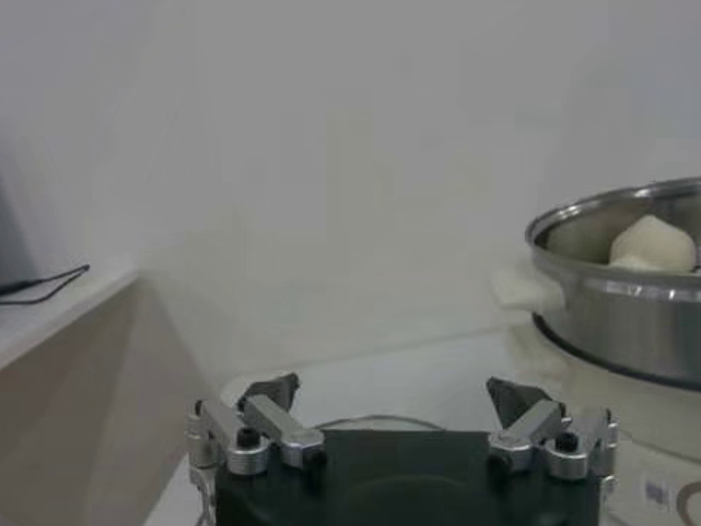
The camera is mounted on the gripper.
Does the gap between the lens and the steamer at column 697, row 325 exceed 50 centimetres? True or false? False
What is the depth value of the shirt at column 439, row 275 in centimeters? I don't see the shirt anywhere in the frame.
What's the 3D distance the point at column 325, row 338 to the point at column 421, row 415 in centimeters? 22.2 centimetres
Order the point at column 685, row 444 and the point at column 575, row 62 by distance to the camera: which is closest? The point at column 685, row 444
